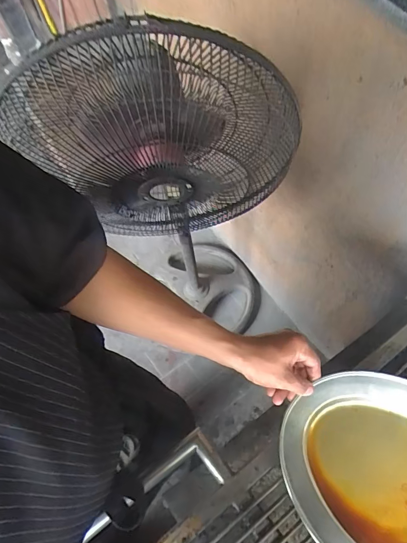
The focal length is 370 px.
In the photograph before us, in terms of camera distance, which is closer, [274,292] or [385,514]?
[385,514]

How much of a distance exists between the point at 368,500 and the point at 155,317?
37.7 cm

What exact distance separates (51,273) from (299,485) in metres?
0.399

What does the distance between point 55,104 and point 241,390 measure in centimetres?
103.7

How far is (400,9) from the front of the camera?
46.5cm

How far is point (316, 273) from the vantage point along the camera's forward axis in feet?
3.366

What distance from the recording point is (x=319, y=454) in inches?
18.49

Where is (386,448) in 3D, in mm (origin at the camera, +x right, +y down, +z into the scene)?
(257, 249, 461)

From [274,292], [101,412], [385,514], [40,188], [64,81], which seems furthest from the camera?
[274,292]

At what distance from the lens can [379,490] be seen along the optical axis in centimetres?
44.5

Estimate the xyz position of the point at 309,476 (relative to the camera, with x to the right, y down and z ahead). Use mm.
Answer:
(145, 280, 458)

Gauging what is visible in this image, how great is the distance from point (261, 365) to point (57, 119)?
465mm

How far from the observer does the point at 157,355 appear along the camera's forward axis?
4.517 feet

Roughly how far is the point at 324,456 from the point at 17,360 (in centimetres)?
40.2

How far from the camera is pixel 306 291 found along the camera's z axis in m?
1.131

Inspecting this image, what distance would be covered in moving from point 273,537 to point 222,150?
0.626m

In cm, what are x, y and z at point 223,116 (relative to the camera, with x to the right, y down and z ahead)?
(3.9, -24.1, 60.3)

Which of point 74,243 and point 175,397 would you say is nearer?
point 74,243

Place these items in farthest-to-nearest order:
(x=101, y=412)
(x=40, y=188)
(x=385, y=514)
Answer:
(x=385, y=514) → (x=101, y=412) → (x=40, y=188)

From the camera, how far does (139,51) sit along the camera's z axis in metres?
0.439

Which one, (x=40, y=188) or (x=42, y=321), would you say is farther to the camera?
(x=40, y=188)

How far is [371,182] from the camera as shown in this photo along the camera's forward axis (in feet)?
2.207

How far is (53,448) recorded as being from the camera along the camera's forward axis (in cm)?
31.1
